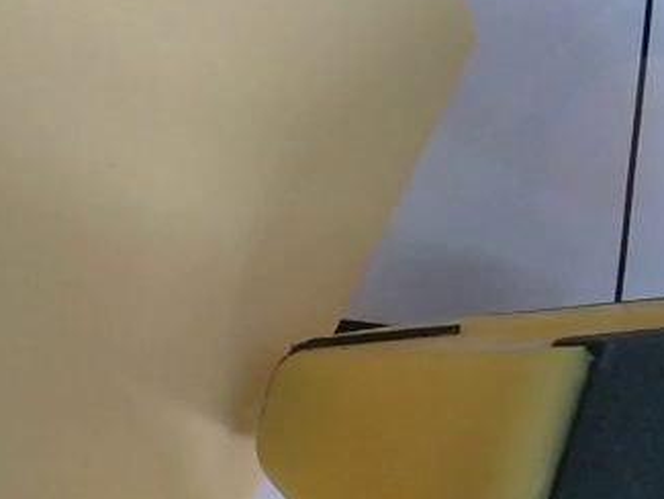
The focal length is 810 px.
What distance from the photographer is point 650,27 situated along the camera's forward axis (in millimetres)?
208

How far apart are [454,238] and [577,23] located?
0.206 ft

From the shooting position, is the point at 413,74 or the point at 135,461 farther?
the point at 413,74

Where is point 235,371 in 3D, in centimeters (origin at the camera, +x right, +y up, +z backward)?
(-1.4, -1.7, -11.4)

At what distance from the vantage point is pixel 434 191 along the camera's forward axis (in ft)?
0.481

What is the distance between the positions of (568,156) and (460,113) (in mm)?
40

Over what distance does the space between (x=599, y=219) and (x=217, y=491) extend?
4.68 inches

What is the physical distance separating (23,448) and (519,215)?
11.0cm

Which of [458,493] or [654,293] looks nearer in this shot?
[458,493]

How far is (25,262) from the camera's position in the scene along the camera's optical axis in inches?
3.61

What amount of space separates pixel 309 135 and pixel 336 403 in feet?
0.154

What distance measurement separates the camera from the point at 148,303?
10.4 cm

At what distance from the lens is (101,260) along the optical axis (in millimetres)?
99

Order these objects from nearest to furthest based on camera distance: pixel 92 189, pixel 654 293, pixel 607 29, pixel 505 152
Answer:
pixel 92 189
pixel 505 152
pixel 607 29
pixel 654 293

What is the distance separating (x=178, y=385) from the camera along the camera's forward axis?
10.7cm

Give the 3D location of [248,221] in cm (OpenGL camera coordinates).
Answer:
(-1.2, 0.4, -11.6)

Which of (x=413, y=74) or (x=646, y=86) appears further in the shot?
(x=646, y=86)

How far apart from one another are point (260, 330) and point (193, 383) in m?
0.014

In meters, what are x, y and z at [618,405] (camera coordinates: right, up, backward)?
(0.026, -0.014, -0.074)

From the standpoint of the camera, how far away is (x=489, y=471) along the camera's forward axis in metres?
0.076

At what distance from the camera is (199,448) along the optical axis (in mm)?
109

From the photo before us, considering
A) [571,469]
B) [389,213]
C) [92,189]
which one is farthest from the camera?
[389,213]

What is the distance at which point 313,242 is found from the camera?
12.5 cm
